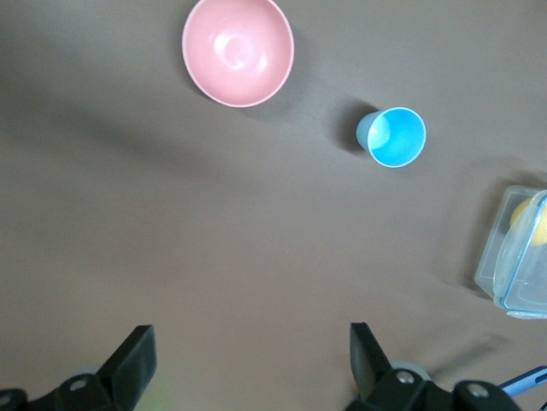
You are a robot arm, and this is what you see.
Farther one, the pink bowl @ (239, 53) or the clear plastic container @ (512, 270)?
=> the clear plastic container
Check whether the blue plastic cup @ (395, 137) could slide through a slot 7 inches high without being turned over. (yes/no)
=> yes
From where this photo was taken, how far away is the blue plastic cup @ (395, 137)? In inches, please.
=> 18.8 inches
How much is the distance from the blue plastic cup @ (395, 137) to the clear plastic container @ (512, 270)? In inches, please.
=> 11.0 inches
